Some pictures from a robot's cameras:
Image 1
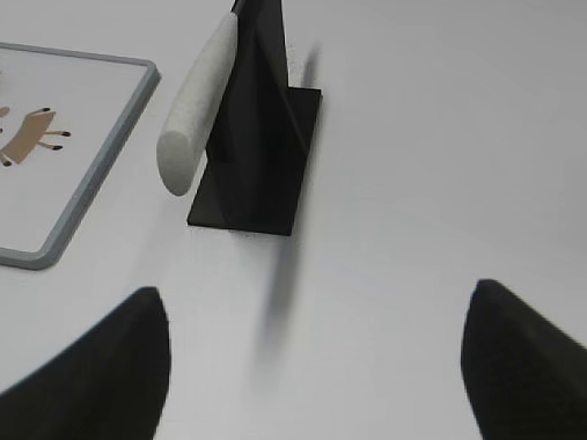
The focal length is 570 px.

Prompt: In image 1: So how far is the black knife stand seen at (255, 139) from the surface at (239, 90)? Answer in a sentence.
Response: From the black knife stand seen at (255, 139) to the surface at (239, 90) it is 55 mm.

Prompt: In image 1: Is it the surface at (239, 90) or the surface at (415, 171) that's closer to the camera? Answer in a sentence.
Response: Measured from the camera, the closer of the surface at (239, 90) and the surface at (415, 171) is the surface at (239, 90).

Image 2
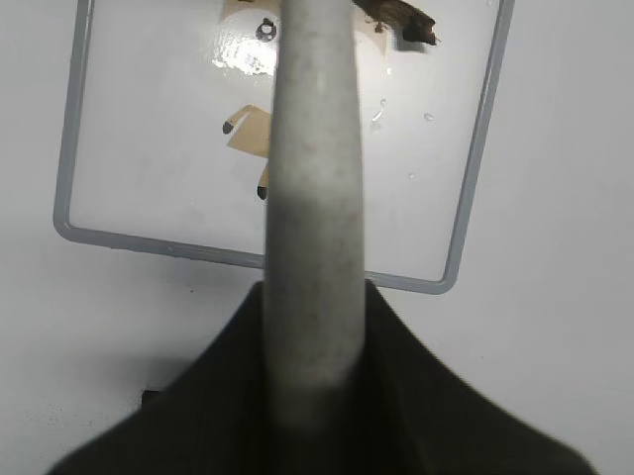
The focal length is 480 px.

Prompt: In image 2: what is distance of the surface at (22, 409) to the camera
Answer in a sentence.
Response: Along the camera's viewing axis, the surface at (22, 409) is 280 mm out.

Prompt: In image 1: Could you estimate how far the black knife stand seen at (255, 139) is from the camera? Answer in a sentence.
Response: The scene depth at the black knife stand seen at (255, 139) is 394 mm.

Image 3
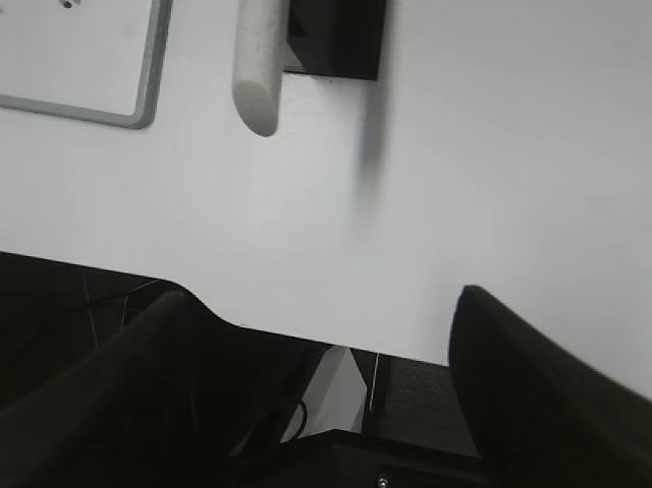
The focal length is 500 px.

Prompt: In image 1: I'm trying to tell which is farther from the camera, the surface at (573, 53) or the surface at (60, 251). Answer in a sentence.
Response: Of the surface at (573, 53) and the surface at (60, 251), the more distant from the viewpoint is the surface at (573, 53).

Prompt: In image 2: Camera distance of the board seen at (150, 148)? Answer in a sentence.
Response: Looking through the camera, the board seen at (150, 148) is about 262 mm away.

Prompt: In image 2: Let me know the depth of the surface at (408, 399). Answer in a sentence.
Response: The scene depth at the surface at (408, 399) is 71 mm.

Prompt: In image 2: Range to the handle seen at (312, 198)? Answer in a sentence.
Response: The camera is separated from the handle seen at (312, 198) by 86 mm.

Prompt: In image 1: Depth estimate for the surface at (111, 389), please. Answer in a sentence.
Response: Measured from the camera, the surface at (111, 389) is 89 mm away.

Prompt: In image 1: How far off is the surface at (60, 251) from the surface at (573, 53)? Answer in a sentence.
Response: A straight line from the surface at (573, 53) to the surface at (60, 251) would be 466 mm long.

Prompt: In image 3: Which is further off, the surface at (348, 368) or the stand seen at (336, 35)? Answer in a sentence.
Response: Of the pair the surface at (348, 368) and the stand seen at (336, 35), the one farther out is the surface at (348, 368).

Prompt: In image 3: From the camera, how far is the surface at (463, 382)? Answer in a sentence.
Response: Seen from the camera, the surface at (463, 382) lies at a depth of 111 mm.

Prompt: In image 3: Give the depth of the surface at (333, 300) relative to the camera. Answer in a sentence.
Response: From where the picture was taken, the surface at (333, 300) is about 349 mm away.

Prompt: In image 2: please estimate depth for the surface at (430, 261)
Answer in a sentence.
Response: The surface at (430, 261) lies at roughly 282 mm from the camera.

